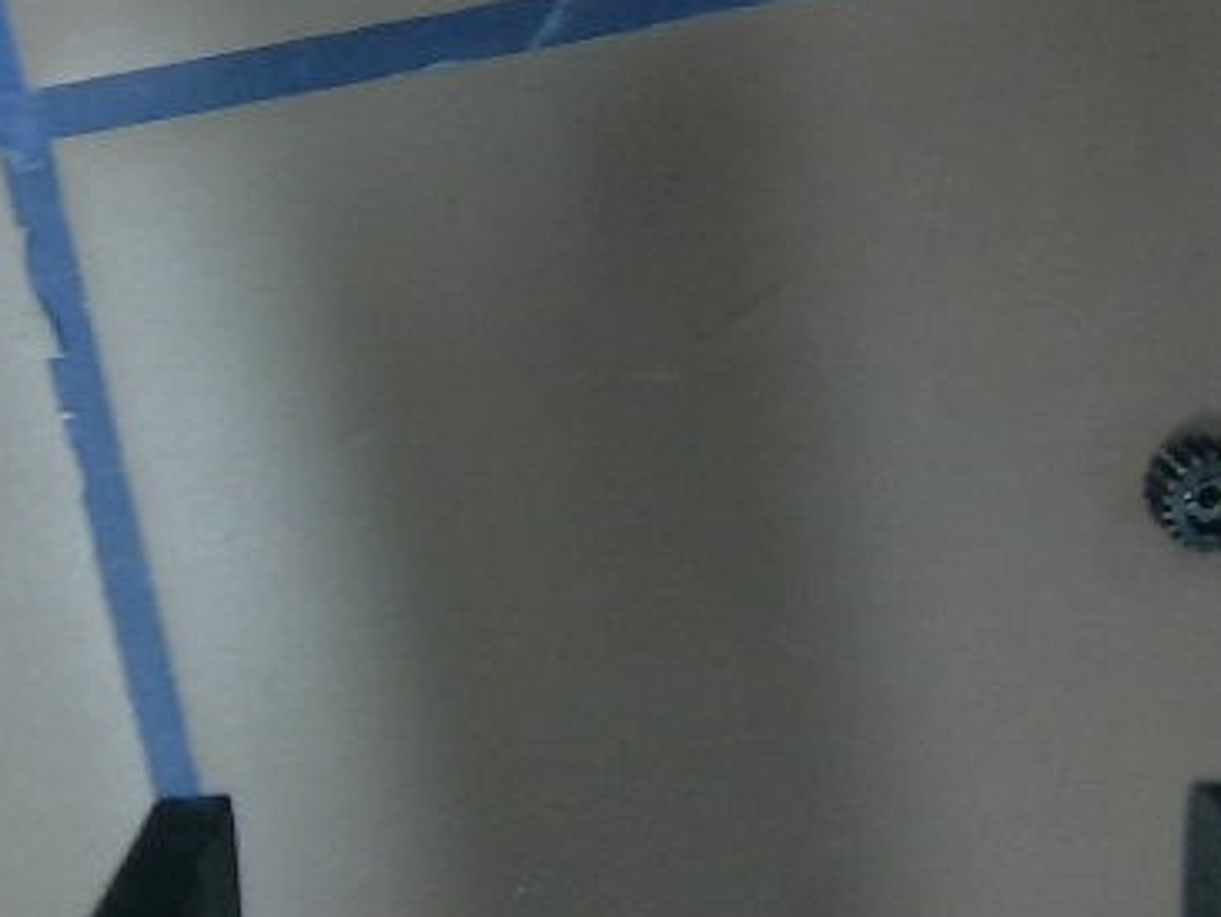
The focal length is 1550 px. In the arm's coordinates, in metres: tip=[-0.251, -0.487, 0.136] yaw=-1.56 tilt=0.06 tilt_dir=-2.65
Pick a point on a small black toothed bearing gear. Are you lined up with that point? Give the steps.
Small black toothed bearing gear: at (1209, 490)
Where the gripper would land: (628, 427)
Offset right in the image ≈ 0.117 m
Offset up in the image ≈ -0.016 m
Image right, in the arm's axes = (cos(yaw), sin(yaw)) = (cos(-1.56), sin(-1.56)) = (0.011, -1.000)
Image up, in the arm's axes = (-sin(yaw), cos(yaw)) = (1.000, 0.011)
Move = offset right × image right + offset up × image up = 0.117 × (0.011, -1.000) + (-0.016) × (1.000, 0.011) = (-0.015, -0.117) m
New position = tip + move = (-0.251, -0.487) + (-0.015, -0.117) = (-0.266, -0.604) m
Distance to move = √((-0.015)² + (-0.117)²) = 0.118 m
Lined up (within 0.02 m)? 0.118 ≥ 0.02, so no
